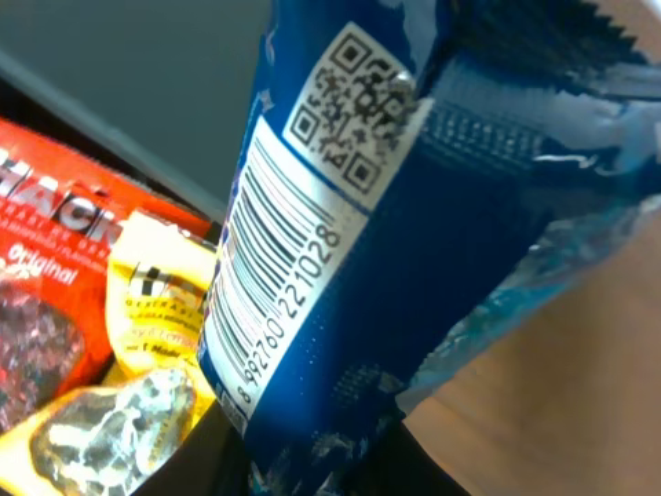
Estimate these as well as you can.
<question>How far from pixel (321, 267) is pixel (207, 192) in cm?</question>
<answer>I get 12.6 centimetres.</answer>
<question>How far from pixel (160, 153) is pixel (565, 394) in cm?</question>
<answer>I get 30.5 centimetres.</answer>
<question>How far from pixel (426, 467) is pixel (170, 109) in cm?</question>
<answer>I get 16.4 centimetres.</answer>
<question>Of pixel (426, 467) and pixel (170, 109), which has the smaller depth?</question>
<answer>It looks like pixel (426, 467) is nearer.</answer>
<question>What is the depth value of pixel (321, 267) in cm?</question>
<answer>It's roughly 6.2 centimetres from the lens.</answer>
